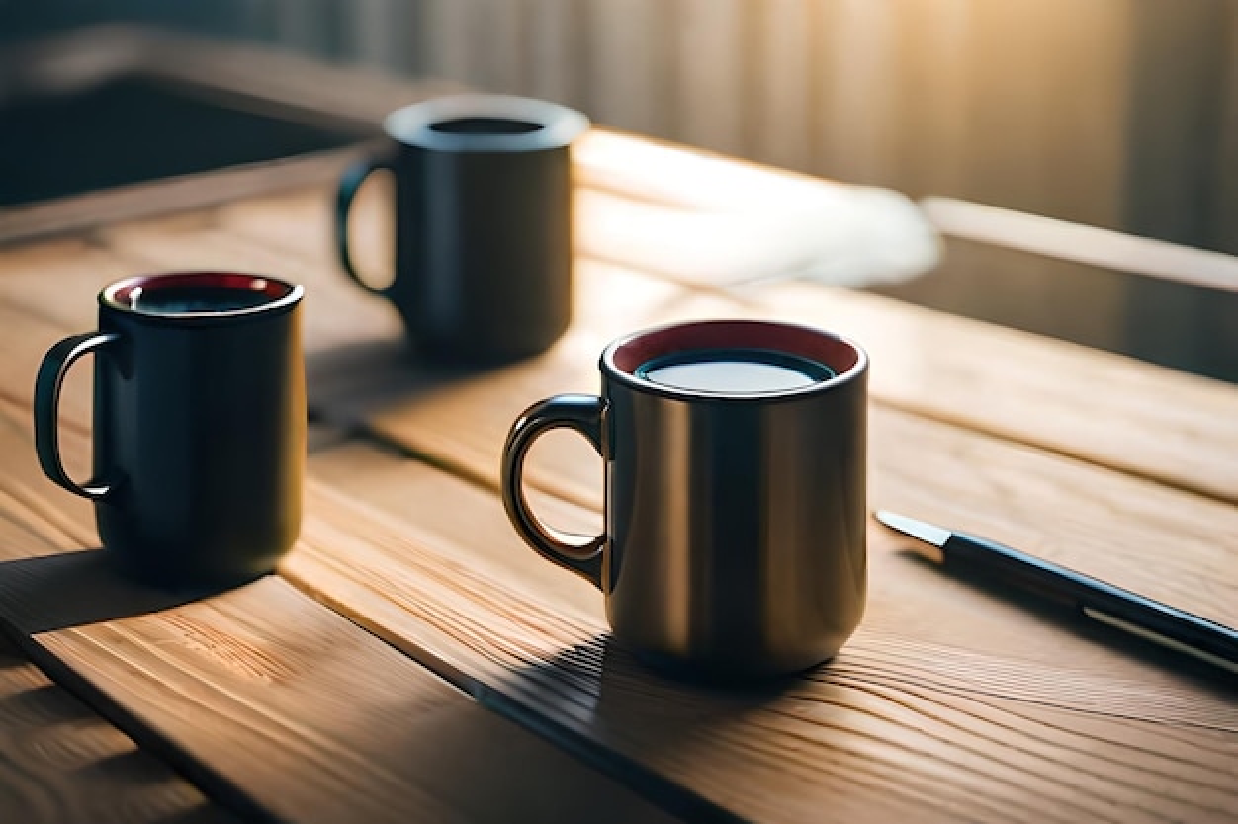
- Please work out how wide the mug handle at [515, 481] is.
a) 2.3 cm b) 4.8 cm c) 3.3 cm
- c) 3.3 cm
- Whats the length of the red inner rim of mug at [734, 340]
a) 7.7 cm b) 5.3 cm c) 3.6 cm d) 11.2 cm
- a) 7.7 cm
